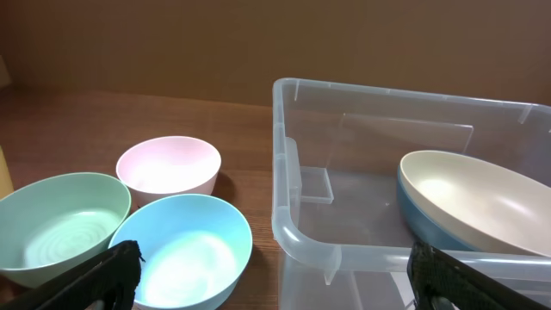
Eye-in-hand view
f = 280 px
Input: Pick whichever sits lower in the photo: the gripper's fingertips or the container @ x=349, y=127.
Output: In the photo, the gripper's fingertips appear lower than the container @ x=349, y=127.
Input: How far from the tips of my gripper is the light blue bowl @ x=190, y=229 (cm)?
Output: Estimated at 22.6cm.
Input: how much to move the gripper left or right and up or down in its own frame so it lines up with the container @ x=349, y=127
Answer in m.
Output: In the gripper frame, pointing the fingers straight at the container @ x=349, y=127 calls for a shift of 0.102m to the right and 0.065m down.
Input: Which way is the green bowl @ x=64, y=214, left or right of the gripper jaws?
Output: Left, no doubt.
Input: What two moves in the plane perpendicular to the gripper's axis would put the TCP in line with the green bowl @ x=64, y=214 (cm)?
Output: Move the gripper 22.8cm to the left and 11.6cm down.
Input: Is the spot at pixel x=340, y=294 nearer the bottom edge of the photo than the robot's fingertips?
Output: Yes.
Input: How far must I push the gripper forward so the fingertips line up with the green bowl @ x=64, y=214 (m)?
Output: Estimated 0.168m.
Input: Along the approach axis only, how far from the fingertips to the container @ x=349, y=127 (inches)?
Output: 11.7in forward.
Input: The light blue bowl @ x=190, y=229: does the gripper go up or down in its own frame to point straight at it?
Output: It's down.
